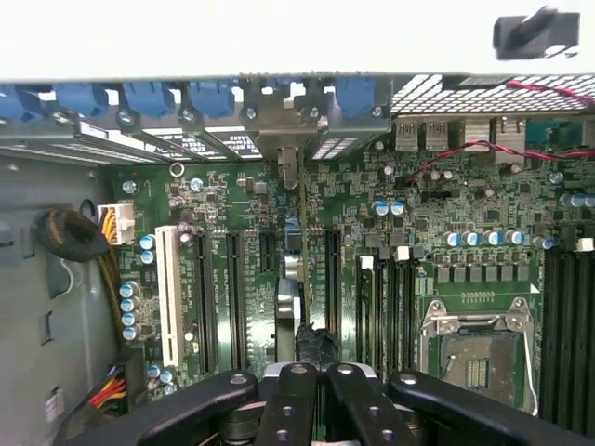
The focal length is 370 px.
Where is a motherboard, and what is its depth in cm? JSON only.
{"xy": [418, 271], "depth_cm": 23.5}
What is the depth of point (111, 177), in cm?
22.5
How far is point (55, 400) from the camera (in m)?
0.178
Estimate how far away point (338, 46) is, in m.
0.077
